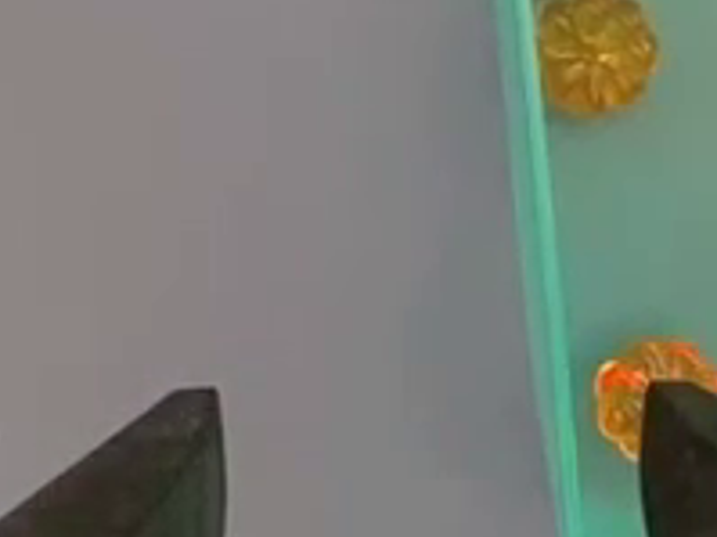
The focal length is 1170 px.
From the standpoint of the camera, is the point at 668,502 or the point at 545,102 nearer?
the point at 668,502

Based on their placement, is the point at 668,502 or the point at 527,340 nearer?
the point at 668,502

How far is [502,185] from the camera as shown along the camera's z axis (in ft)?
0.71

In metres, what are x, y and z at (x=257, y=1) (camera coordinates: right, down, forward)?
(-0.019, -0.049, 0.215)

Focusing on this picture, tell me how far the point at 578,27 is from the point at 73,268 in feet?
0.33

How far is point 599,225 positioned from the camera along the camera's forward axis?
215mm

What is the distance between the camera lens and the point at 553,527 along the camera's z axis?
0.22m

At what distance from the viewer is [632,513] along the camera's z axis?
0.22m

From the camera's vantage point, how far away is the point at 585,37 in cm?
20.7

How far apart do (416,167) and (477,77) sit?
0.02 meters

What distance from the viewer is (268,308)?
0.22 metres

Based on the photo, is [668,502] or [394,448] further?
[394,448]

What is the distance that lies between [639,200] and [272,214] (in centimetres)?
6.7

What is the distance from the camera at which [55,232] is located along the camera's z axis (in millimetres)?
216

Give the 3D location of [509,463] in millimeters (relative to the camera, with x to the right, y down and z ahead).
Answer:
(28, 36, 217)

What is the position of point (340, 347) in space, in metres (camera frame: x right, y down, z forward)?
(-0.003, 0.015, 0.216)

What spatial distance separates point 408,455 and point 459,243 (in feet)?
0.13

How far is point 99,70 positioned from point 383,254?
0.06 m

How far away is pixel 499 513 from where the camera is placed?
217 millimetres

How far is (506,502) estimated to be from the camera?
21.7cm

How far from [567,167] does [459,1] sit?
0.04 m
